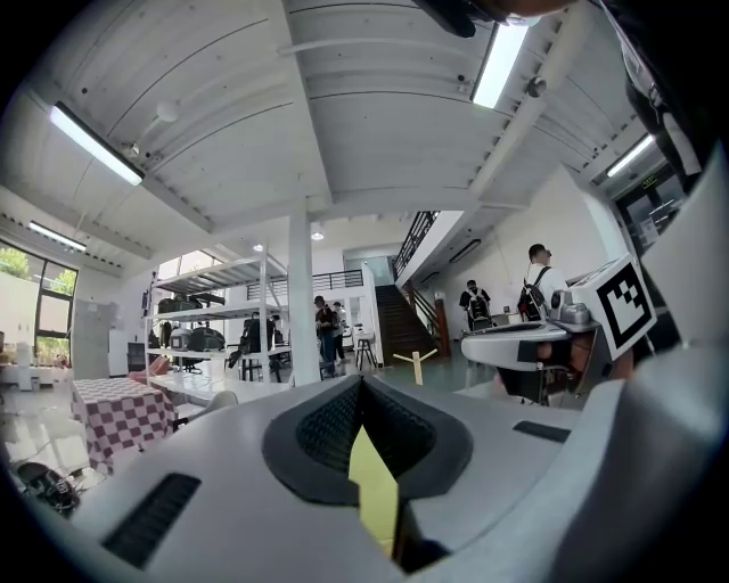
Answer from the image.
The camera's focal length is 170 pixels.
Query: Find the depth of the surface at column 505, row 238.
A) 2.89 m B) 1.42 m C) 0.69 m
Result: A
Query: From the camera's point of view, which is nearer: the surface at column 257, row 314 or the surface at column 299, row 246?
A) the surface at column 257, row 314 B) the surface at column 299, row 246
Result: A
Query: what is distance between the surface at column 305, row 207 and the surface at column 463, row 149
A) 1.03 m B) 2.06 m
Result: B
Query: Which one is deeper in the image, the surface at column 305, row 207 or the surface at column 449, row 237?
A) the surface at column 305, row 207 B) the surface at column 449, row 237
Result: B
